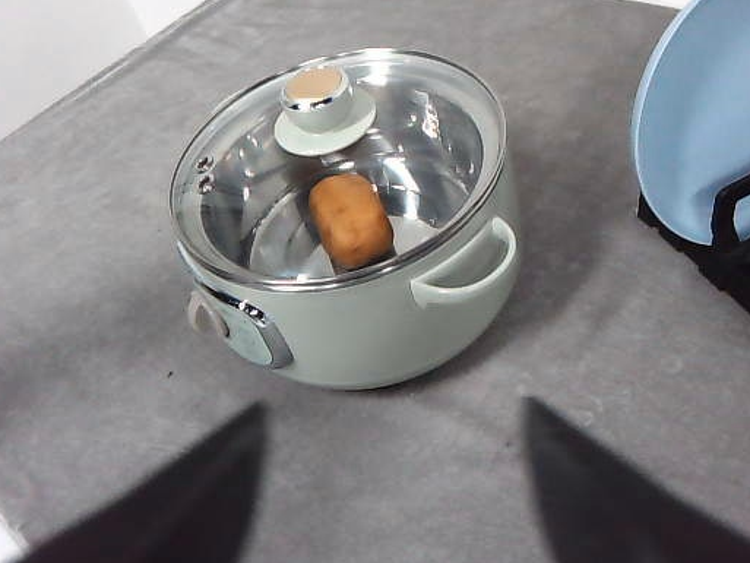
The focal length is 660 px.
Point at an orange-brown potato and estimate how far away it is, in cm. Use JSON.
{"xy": [351, 218], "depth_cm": 48.1}
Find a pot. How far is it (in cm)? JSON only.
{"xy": [380, 316], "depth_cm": 40.8}
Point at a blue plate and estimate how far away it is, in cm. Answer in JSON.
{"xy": [746, 89], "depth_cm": 46.9}
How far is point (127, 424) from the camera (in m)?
0.518
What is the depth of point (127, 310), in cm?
59.9
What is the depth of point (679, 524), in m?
0.081
